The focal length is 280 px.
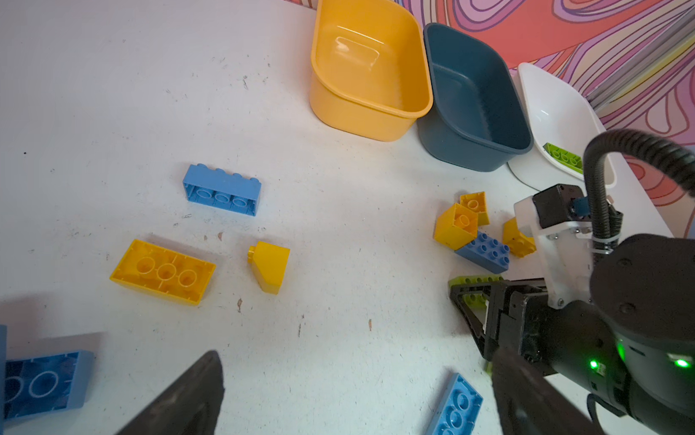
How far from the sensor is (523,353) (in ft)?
0.732

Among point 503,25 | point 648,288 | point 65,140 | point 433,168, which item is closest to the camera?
point 648,288

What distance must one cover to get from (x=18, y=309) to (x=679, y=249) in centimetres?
40.4

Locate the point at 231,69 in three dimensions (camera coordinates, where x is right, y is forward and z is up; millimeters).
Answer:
(-151, 365, 180)

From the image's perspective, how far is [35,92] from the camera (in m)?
0.276

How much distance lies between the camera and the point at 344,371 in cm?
25.6

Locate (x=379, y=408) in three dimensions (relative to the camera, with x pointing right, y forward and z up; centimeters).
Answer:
(2.8, 25.3, -15.5)

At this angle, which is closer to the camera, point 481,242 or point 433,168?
point 481,242

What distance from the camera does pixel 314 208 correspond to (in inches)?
12.48

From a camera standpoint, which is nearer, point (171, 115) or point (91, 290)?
point (91, 290)

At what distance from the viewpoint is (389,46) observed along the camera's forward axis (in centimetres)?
48.7

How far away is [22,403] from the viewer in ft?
0.578

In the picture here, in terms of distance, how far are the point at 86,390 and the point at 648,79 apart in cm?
107.1

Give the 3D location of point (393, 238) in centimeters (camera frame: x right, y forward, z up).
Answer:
(5.4, 33.2, -2.3)

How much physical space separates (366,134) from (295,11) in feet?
0.857

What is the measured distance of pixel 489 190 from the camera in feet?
1.390

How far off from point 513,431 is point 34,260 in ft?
1.048

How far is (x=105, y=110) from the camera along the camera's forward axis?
0.290 meters

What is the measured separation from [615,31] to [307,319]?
0.843 meters

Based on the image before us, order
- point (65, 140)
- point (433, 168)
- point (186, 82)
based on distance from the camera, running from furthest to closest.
point (433, 168) → point (186, 82) → point (65, 140)

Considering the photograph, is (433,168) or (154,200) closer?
(154,200)

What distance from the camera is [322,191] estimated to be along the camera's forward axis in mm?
329

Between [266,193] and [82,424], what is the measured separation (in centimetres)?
20.8
